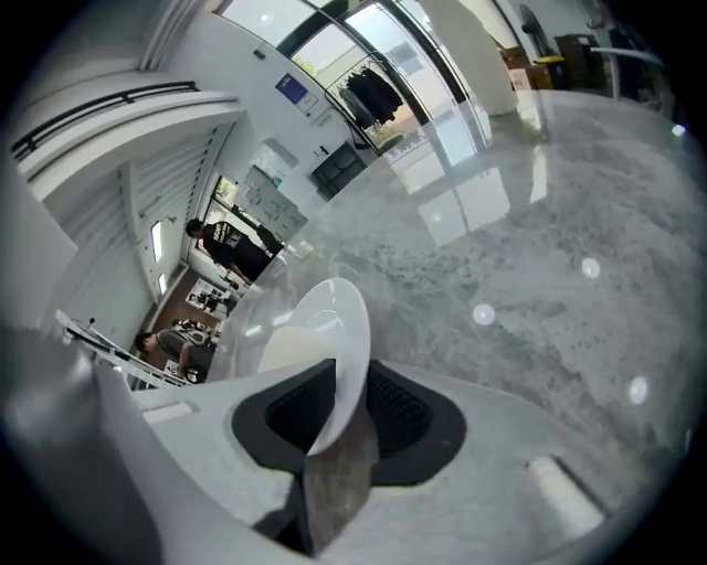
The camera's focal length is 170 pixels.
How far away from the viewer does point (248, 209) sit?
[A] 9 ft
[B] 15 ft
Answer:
[A] 9 ft
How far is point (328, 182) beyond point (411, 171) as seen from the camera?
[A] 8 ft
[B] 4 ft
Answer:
[A] 8 ft
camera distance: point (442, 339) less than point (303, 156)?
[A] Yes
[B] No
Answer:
[A] Yes
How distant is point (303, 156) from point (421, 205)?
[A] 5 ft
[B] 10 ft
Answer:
[B] 10 ft
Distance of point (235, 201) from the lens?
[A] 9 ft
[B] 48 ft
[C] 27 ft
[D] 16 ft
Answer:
[A] 9 ft
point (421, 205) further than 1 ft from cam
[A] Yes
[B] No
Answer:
[B] No
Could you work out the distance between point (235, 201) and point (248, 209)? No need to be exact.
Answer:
1 ft.
